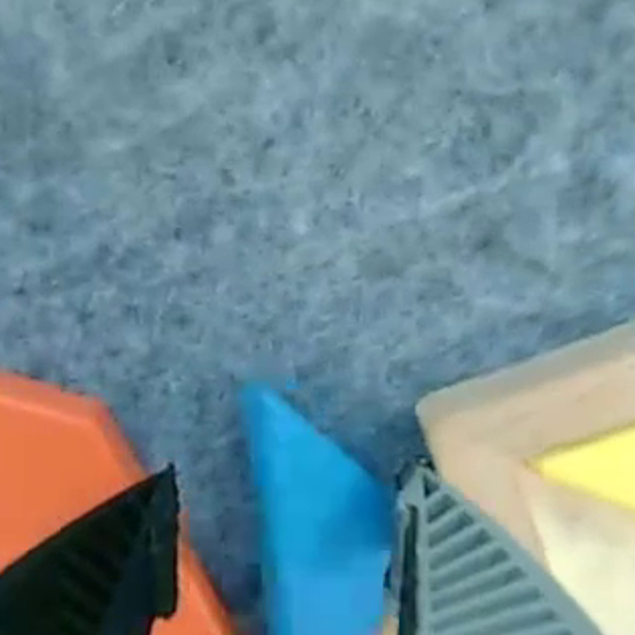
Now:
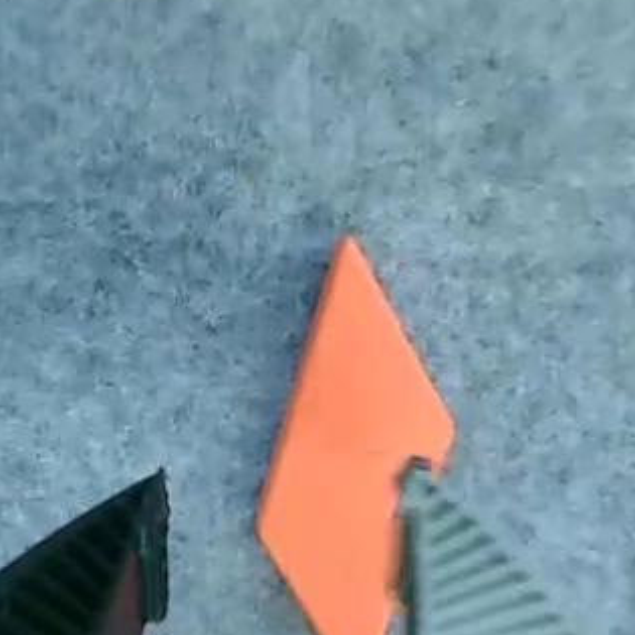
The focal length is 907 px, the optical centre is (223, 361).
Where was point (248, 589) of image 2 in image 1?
out of view
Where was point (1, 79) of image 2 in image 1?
out of view
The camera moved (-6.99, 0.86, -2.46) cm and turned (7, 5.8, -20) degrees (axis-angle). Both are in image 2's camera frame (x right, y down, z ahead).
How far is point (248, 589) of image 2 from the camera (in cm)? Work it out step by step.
Same point in image 1: out of view, so can't triangulate
Depth by eye ≈ 15.6 cm
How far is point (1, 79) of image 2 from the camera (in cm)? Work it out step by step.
Same point in image 1: out of view, so can't triangulate
Depth by eye ≈ 14.0 cm
